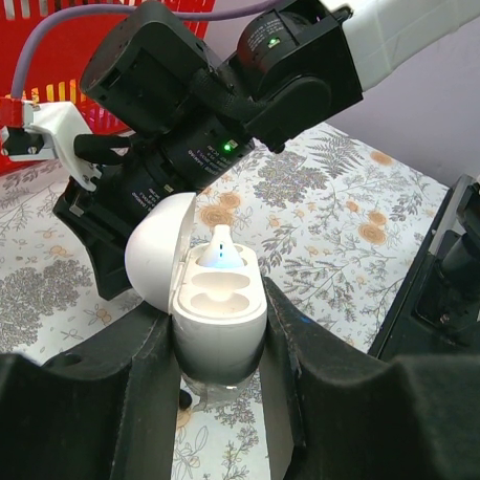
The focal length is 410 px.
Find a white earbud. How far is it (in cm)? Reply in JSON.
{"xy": [222, 256], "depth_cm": 12.7}
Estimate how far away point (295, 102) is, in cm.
24.9
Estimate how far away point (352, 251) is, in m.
0.538
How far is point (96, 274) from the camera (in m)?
0.359
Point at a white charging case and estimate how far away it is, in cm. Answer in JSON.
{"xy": [217, 306], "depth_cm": 10.3}
